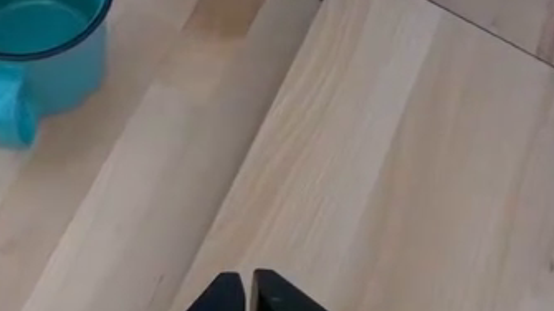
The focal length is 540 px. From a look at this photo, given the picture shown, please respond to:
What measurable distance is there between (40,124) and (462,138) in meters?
0.309

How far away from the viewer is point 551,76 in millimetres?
463

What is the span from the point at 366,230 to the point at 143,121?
0.588 feet

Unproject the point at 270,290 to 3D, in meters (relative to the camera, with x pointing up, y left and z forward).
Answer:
(-0.024, 0.001, 0.095)

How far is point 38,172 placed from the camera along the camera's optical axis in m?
0.361

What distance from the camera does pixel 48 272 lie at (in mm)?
340

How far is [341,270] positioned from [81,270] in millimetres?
175

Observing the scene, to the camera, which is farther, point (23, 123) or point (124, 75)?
point (124, 75)

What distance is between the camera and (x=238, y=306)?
0.279ft

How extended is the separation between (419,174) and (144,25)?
23.7cm

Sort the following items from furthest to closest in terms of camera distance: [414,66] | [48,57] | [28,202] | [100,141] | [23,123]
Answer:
1. [414,66]
2. [100,141]
3. [28,202]
4. [23,123]
5. [48,57]

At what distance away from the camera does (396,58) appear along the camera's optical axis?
0.427 meters

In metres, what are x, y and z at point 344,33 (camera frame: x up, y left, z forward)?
(0.089, -0.048, 0.421)

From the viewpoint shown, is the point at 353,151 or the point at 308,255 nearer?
the point at 308,255

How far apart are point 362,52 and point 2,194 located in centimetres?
28.2

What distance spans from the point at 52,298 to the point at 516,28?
46.3cm

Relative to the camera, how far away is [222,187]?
1.301 ft

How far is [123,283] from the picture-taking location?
1.153ft

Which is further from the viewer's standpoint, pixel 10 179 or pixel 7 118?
pixel 10 179

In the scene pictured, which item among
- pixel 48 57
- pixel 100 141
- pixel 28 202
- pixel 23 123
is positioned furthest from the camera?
pixel 100 141

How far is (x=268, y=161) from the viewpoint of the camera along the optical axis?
1.205ft

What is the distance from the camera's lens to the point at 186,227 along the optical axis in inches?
14.88

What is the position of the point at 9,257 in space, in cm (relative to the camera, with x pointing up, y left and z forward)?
(-6.8, 18.1, 33.6)
